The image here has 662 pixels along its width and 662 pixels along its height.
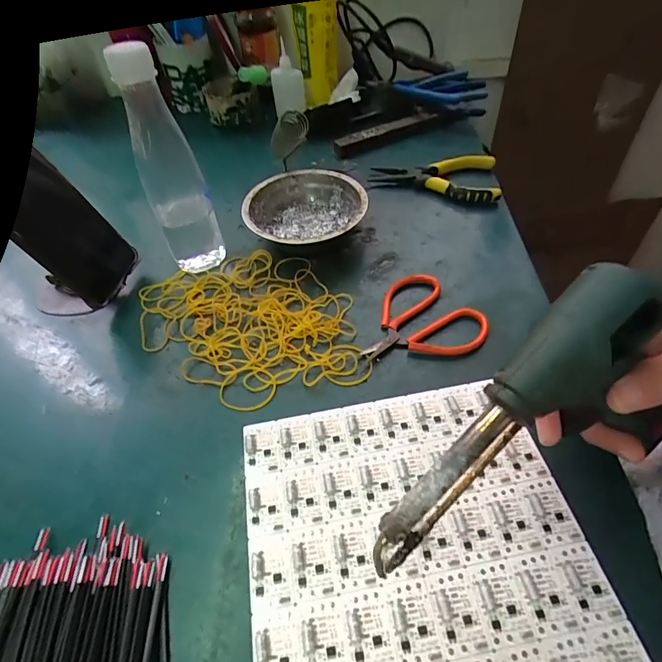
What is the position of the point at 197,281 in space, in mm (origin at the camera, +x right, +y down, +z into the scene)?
(-134, -50, 414)

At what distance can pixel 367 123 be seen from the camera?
538mm

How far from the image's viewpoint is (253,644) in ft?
0.749

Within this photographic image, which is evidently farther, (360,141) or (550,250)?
(550,250)

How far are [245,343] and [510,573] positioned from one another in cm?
25.5

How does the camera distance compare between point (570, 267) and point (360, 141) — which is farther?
point (570, 267)

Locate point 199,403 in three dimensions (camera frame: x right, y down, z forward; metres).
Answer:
(-0.106, 0.058, 0.331)

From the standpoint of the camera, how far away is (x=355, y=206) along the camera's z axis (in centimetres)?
43.6

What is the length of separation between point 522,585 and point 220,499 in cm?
19.4

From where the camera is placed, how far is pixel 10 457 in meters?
0.301

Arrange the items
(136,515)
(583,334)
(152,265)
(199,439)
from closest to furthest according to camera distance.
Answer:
(583,334), (136,515), (199,439), (152,265)

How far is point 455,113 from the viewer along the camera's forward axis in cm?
52.1

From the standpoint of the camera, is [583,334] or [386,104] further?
[386,104]

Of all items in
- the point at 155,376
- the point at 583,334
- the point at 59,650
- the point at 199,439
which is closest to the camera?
the point at 583,334

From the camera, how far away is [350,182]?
1.454 ft

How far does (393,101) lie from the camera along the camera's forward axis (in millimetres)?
555

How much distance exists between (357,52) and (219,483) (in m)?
0.598

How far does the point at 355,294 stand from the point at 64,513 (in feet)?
0.932

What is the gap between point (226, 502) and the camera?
279 mm

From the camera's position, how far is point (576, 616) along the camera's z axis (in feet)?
0.748

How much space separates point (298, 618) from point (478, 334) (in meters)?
0.251

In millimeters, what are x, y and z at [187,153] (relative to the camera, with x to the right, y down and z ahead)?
(-125, -154, 357)

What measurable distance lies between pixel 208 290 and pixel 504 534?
0.324 metres
